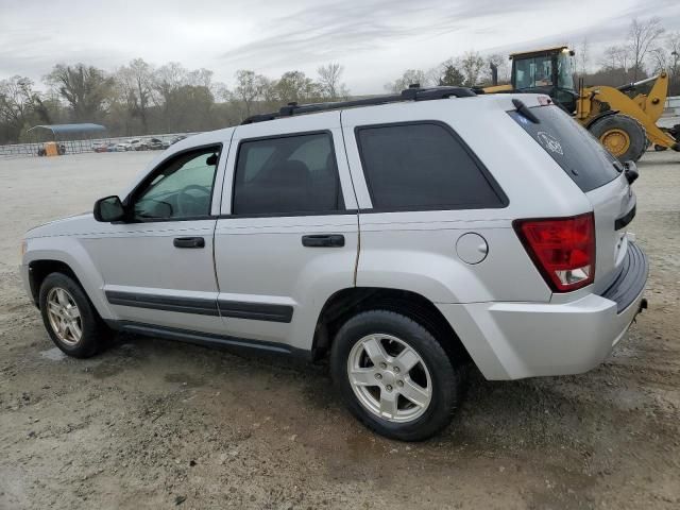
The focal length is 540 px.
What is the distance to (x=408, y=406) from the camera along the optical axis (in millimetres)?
2992

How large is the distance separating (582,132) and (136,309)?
3.18 metres

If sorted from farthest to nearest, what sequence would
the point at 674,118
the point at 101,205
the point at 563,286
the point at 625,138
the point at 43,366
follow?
the point at 674,118 > the point at 625,138 > the point at 43,366 > the point at 101,205 > the point at 563,286

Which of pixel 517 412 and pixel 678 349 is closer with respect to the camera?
pixel 517 412

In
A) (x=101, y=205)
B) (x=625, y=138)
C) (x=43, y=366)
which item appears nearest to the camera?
(x=101, y=205)

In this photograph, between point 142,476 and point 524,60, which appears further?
point 524,60

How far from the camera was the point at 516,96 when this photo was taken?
2.85m

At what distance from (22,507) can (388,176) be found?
2.49 meters

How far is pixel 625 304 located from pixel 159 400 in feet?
9.55

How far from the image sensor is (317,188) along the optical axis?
10.0 ft

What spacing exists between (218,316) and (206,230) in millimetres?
556

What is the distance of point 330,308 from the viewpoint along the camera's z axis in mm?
3043

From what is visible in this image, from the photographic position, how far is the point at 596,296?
99.6 inches

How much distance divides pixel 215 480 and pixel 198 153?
207 centimetres

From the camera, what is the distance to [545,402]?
10.7ft

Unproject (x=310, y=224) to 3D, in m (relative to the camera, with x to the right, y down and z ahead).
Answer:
(-0.16, -0.17, 2.97)

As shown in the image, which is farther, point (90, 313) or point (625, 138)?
point (625, 138)

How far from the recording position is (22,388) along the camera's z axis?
3998 millimetres

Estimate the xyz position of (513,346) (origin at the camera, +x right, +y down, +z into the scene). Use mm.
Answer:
(817, 432, 2545)

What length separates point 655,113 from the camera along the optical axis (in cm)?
1424

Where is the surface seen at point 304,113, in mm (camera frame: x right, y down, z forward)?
(-224, -891, 3398)

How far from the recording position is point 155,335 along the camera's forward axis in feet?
12.9

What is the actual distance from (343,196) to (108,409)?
216 cm
